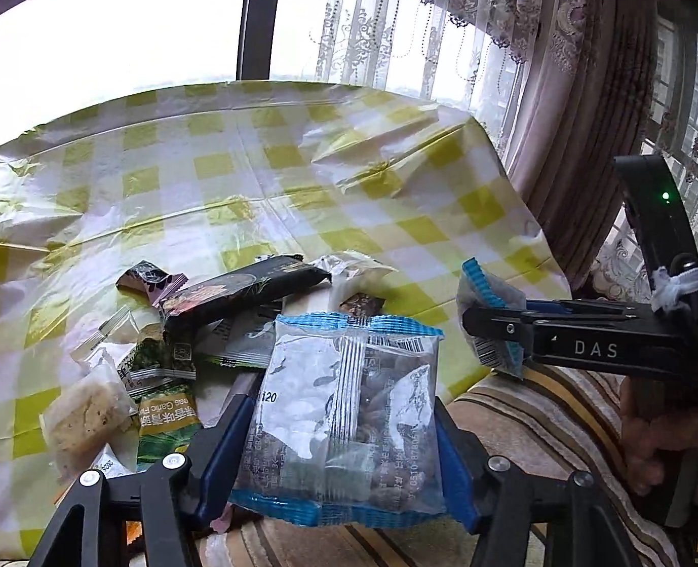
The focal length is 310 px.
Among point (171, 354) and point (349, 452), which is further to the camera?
point (171, 354)

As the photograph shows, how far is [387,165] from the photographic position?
0.46 metres

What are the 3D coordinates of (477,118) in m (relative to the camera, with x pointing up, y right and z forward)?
(0.598, 0.458, 0.939)

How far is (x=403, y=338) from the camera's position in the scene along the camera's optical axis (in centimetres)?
11.0

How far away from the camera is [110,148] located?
35.7 cm

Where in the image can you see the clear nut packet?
(348, 414)

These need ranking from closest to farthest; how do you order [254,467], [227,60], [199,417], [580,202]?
[254,467] → [199,417] → [227,60] → [580,202]

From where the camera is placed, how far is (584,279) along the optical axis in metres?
1.44

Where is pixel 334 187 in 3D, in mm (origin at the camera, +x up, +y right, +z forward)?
(143, -21, 447)

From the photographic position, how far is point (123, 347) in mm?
174

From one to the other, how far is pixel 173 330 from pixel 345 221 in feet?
0.85

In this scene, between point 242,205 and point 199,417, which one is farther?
point 242,205

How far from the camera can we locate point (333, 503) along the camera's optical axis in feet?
0.26

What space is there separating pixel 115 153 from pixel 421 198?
18.99 inches

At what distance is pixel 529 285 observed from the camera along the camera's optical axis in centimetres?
35.6

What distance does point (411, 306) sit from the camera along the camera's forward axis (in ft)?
0.92

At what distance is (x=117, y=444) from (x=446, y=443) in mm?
191

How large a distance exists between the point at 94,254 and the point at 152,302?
6.03 inches
